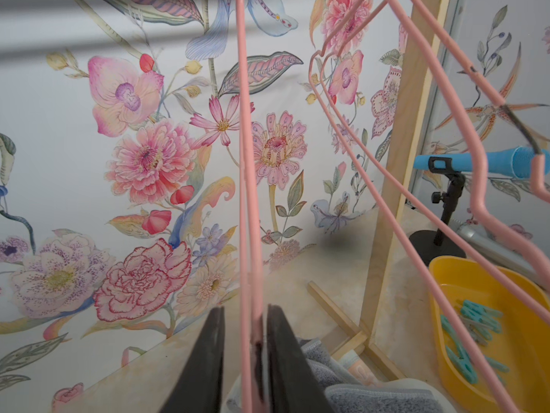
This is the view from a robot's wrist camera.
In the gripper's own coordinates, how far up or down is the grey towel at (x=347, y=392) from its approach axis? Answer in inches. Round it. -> 8 in down
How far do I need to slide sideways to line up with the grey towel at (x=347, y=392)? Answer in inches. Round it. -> 4 in right
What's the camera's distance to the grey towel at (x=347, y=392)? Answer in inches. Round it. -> 10 in
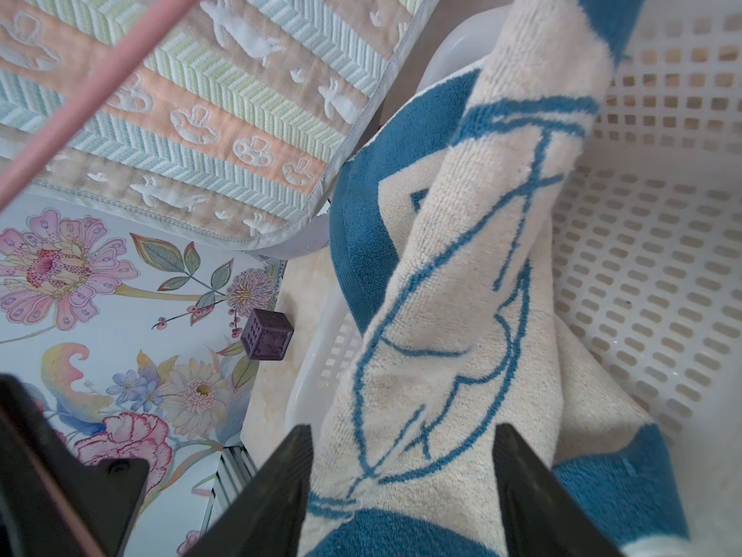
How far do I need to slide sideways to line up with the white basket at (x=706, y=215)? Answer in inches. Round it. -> 7 in right
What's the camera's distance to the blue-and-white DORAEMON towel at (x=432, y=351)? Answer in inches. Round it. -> 5 in
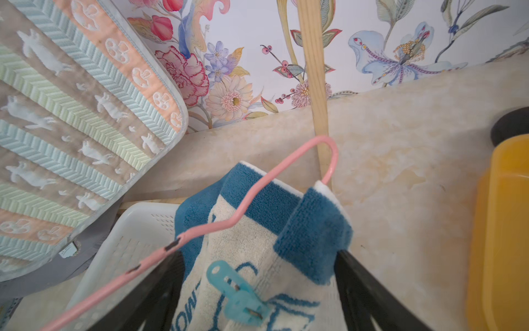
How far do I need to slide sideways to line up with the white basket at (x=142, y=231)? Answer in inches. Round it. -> 8 in left
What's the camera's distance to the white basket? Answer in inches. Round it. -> 12 in
